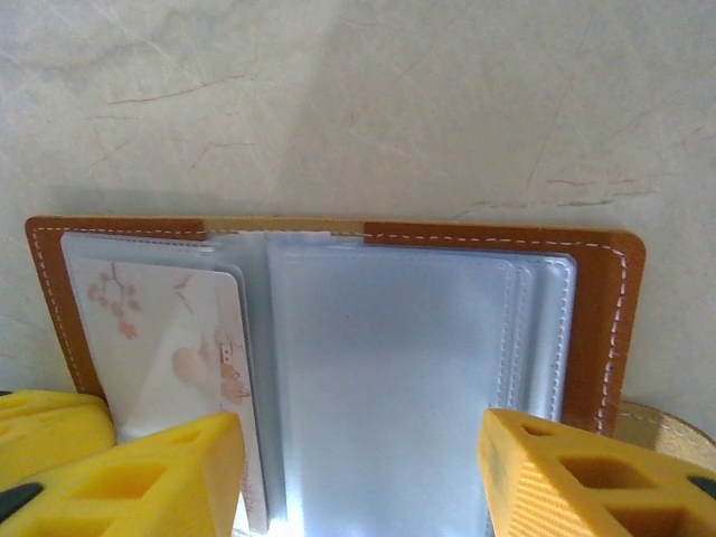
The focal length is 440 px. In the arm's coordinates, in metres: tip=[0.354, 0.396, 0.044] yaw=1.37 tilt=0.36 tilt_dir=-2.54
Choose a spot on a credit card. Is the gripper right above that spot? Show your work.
Credit card: pixel (169, 335)
Where the gripper would land: (377, 398)
Gap right in the picture ≈ -0.058 m
Gap up in the picture ≈ 0.012 m
Picture right, in the arm's axes = (cos(yaw), sin(yaw)) = (cos(1.37), sin(1.37)) = (0.199, 0.980)
Picture up, in the arm's axes = (-sin(yaw), cos(yaw)) = (-0.980, 0.199)
Move = gap right × picture right + gap up × picture up = -0.058 × (0.199, 0.980) + 0.012 × (-0.980, 0.199) = (-0.023, -0.054) m
Goal = tip + move = (0.354, 0.396) + (-0.023, -0.054) = (0.331, 0.342) m
Distance to move = √((-0.023)² + (-0.054)²) = 0.059 m
Lined up (within 0.02 m)? 0.059 ≥ 0.02, so no
